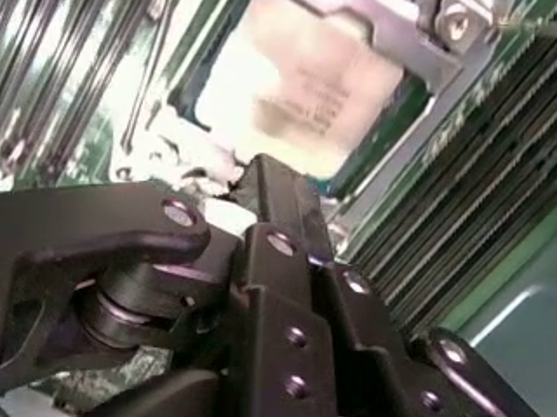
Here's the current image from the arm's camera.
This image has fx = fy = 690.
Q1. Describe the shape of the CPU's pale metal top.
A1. It is roughly square with rounded corners.

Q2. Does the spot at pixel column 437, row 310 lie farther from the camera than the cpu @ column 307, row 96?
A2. yes

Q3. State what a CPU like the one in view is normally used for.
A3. It is used to run a computer's instructions and process data.

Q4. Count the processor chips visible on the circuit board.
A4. One processor chip.

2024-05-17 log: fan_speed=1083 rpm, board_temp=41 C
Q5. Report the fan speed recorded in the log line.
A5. The fan speed recorded is 1083 rpm.

